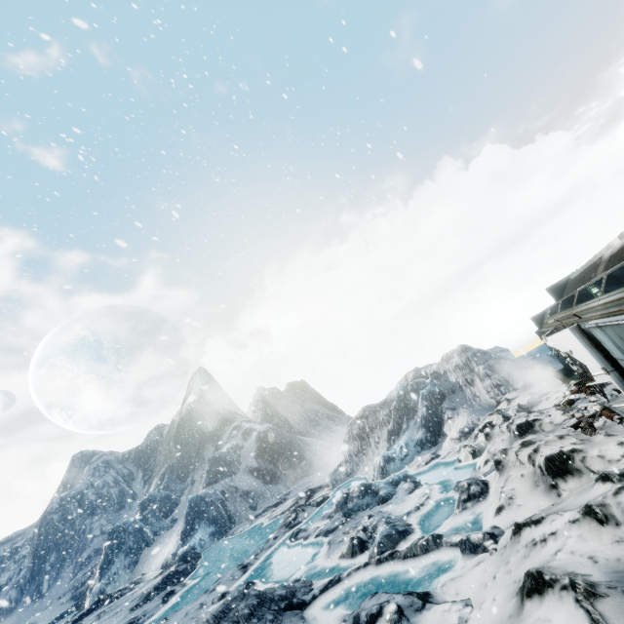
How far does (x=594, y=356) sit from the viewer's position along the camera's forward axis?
32.1ft

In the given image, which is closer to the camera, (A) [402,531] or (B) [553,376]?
(A) [402,531]

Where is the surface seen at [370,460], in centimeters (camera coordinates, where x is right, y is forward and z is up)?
(562, 3022, -1440)

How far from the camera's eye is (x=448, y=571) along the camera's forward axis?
349 inches

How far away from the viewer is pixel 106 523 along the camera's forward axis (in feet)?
243

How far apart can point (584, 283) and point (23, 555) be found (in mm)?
123918

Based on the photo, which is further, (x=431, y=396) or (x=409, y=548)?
(x=431, y=396)

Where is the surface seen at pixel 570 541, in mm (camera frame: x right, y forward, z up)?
(4677, 5637, -4148)

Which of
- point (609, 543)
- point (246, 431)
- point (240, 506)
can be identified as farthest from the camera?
point (246, 431)

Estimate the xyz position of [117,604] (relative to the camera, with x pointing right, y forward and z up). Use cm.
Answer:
(-1842, 2955, -2775)

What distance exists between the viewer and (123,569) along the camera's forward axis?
41.0 m

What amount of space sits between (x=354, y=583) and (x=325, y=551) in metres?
4.76

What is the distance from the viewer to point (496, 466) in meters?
12.1

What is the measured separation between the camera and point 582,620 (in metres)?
4.20

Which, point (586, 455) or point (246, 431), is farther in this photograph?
point (246, 431)

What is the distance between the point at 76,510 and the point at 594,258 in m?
108

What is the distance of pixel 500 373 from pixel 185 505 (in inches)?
2051

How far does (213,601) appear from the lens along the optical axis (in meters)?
16.6

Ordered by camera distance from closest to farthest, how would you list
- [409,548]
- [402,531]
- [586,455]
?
[586,455], [409,548], [402,531]

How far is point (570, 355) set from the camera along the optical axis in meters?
10.5

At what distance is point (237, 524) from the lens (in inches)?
1586

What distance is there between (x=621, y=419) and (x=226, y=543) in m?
37.8

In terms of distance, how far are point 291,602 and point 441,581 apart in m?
5.67
